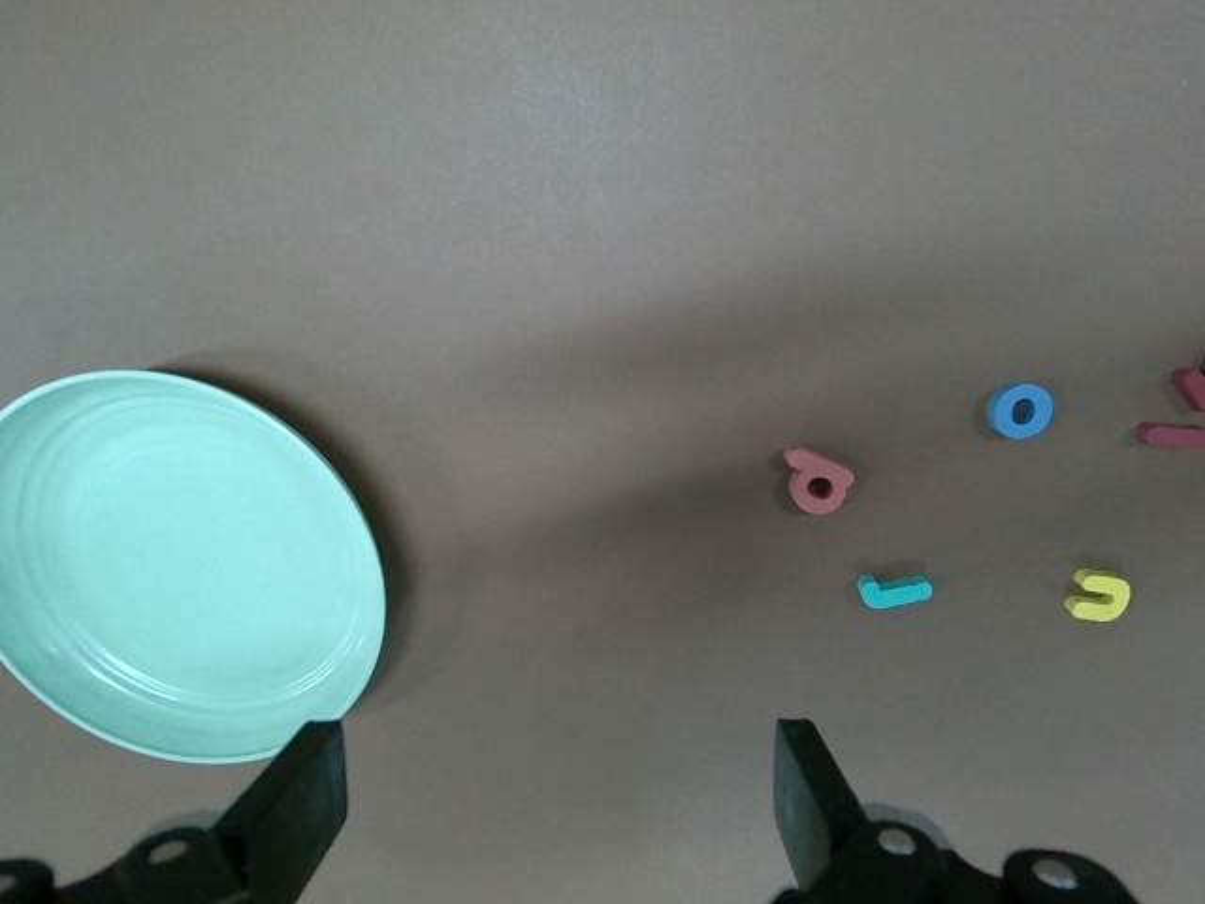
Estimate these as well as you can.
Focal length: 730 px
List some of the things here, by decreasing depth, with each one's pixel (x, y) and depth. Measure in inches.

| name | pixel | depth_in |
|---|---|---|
| mint green plate | [185, 577] | 13.8 |
| blue plastic ring | [1017, 409] | 12.4 |

